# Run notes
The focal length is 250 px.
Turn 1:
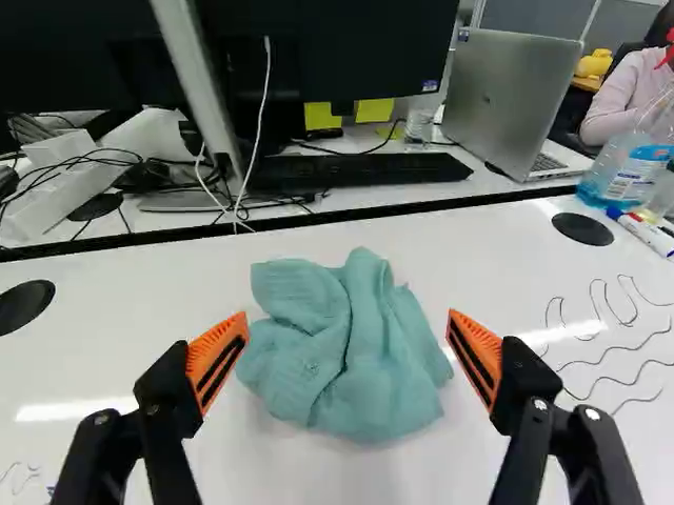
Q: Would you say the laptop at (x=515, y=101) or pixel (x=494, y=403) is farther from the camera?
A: It's the laptop at (x=515, y=101).
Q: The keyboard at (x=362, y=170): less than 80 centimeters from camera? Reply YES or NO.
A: YES
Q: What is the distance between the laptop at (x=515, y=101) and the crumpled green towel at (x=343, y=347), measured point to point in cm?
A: That's roughly 54.6 centimeters.
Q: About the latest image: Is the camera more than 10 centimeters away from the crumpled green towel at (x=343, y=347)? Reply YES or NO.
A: YES
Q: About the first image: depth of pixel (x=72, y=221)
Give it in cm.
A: 41.0 centimeters, roughly.
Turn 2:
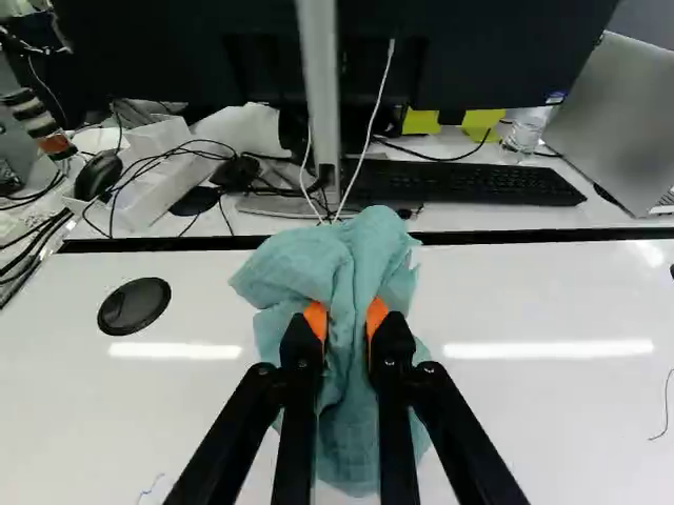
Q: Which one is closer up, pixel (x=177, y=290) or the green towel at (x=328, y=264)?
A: The green towel at (x=328, y=264), I think.
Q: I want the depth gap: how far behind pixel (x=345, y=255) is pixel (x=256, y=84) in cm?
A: Around 21.9 centimeters, I think.
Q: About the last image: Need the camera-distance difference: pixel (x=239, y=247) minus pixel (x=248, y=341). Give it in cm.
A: Pixel (x=239, y=247) is 10.1 centimeters farther back.
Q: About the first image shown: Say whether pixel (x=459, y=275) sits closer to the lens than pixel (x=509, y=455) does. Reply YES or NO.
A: NO
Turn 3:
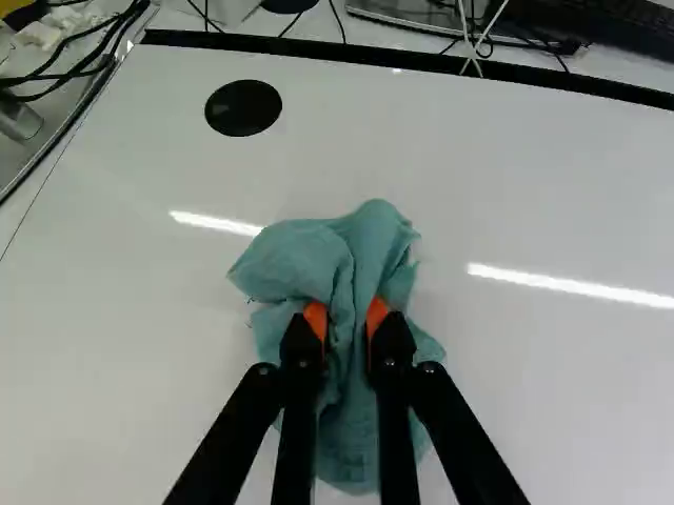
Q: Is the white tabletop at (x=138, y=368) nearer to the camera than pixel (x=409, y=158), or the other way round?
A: It looks like the white tabletop at (x=138, y=368) is nearer.
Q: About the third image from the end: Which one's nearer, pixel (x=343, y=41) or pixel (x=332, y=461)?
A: Pixel (x=332, y=461) is closest.
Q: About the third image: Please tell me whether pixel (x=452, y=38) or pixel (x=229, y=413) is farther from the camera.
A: Pixel (x=452, y=38) is the more distant one.
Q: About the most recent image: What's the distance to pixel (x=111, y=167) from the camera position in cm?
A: About 25.5 centimeters from the camera.
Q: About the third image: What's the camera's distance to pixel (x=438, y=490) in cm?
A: It's 17.2 centimeters away.
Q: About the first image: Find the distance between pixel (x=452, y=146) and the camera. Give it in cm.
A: Close to 63.9 centimeters.
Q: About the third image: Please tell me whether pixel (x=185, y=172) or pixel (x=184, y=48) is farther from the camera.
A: The farther one is pixel (x=184, y=48).
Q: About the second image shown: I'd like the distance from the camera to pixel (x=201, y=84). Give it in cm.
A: I'd say 36.6 centimeters.
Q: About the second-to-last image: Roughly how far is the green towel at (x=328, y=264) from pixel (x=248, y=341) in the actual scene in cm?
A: I'd say 20.8 centimeters.
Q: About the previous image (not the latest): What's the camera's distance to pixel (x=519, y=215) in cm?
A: Roughly 44.6 centimeters.
